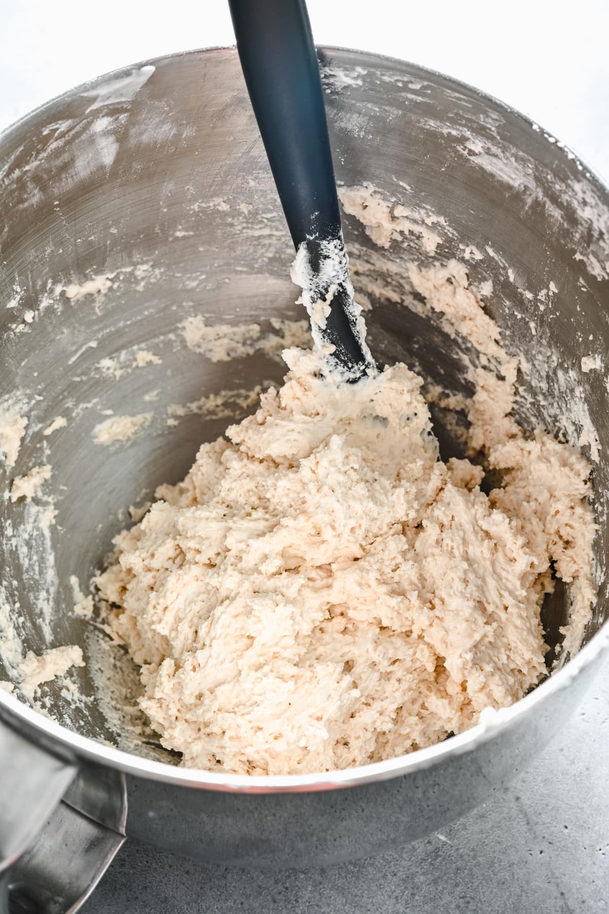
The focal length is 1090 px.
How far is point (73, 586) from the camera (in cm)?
39.6
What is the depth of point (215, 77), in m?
0.343
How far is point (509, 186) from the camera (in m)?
0.340
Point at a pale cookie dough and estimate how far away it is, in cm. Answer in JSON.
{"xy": [352, 570], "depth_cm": 35.5}
